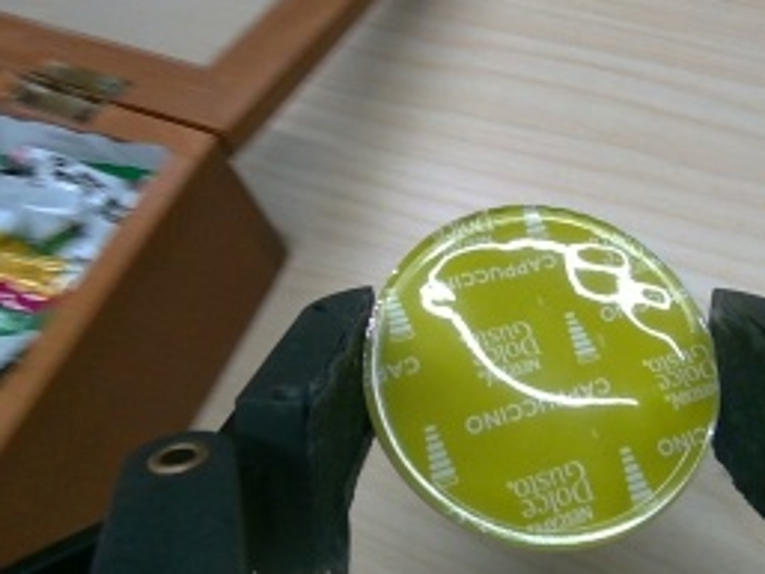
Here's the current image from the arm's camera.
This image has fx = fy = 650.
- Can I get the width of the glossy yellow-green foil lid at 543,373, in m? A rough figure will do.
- 0.05 metres
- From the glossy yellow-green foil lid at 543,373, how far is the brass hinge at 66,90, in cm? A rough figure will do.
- 13 centimetres
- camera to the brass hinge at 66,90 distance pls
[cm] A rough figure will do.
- 15 centimetres
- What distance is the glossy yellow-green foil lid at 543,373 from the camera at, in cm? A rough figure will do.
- 8 centimetres
